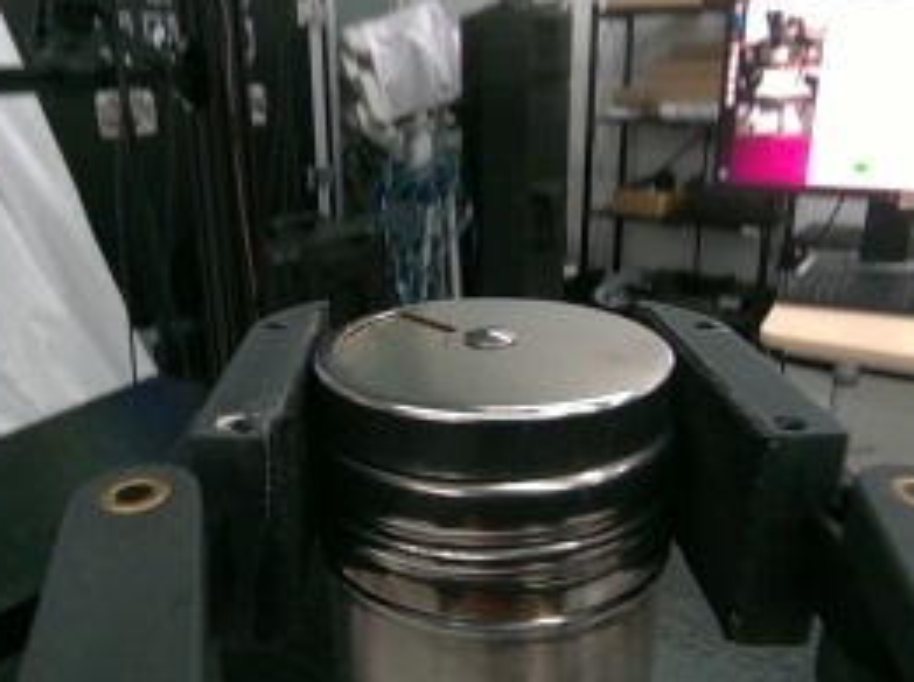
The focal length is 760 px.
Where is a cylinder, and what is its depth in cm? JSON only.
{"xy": [492, 400], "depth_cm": 7.7}
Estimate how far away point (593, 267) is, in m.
3.392
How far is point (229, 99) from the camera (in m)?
1.280
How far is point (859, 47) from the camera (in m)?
1.282
